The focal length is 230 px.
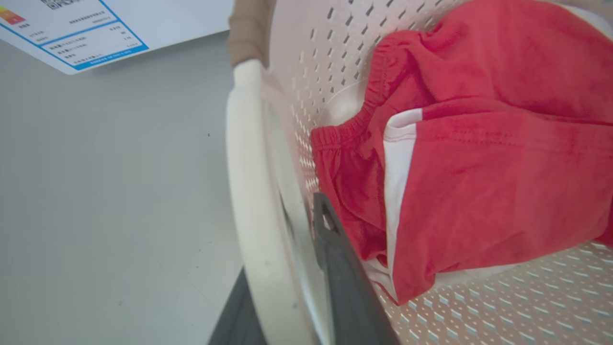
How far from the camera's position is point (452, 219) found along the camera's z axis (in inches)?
5.13

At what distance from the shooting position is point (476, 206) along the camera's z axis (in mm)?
127

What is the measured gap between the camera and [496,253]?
137 millimetres

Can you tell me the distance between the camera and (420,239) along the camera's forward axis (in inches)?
5.21

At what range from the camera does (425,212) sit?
0.132m
